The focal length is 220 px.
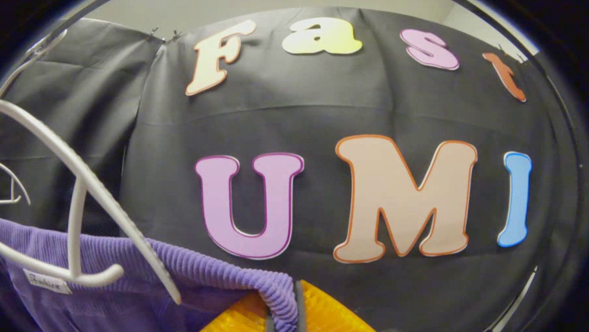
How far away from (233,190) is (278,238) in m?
0.16

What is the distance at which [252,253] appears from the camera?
42.5 cm

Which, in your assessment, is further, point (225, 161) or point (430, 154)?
point (225, 161)

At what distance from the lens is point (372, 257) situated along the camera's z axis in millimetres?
370

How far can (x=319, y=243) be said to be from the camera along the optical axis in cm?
40.1

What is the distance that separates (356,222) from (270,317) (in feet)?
1.12

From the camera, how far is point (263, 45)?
575 mm

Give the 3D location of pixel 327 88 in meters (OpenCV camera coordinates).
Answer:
(0.081, -0.215, 0.475)

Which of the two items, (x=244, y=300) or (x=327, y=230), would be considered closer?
(x=244, y=300)

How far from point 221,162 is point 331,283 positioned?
0.41 metres

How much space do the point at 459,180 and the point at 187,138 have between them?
70.3cm

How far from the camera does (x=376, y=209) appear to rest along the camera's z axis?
38.1cm

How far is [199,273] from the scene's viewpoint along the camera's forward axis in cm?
9.3

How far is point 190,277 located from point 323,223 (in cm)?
34.3

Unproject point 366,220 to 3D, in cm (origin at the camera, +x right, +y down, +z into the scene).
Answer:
(14.4, 11.7, 38.3)

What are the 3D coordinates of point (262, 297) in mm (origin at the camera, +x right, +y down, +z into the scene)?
(-17, 79, 91)

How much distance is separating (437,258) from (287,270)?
13.52 inches

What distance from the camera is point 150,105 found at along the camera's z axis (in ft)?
1.98

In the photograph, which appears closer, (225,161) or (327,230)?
(327,230)

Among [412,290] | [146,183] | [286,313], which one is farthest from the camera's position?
[146,183]

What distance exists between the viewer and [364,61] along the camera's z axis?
0.48m

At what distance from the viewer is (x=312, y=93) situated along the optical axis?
48.0 cm

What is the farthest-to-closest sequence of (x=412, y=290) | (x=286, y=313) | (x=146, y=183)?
(x=146, y=183), (x=412, y=290), (x=286, y=313)
